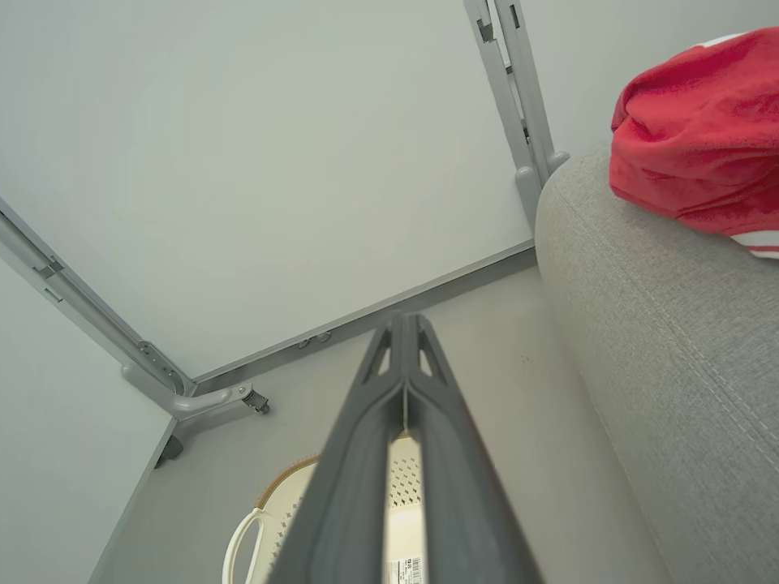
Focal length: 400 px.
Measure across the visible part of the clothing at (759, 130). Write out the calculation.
Physical span ≈ 12.8 cm
Edges: (759, 30), (759, 256)
Apparent span = 256 − 30 = 226 px
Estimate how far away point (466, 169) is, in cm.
76.8
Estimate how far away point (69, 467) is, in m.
0.69
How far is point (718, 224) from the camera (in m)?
0.24
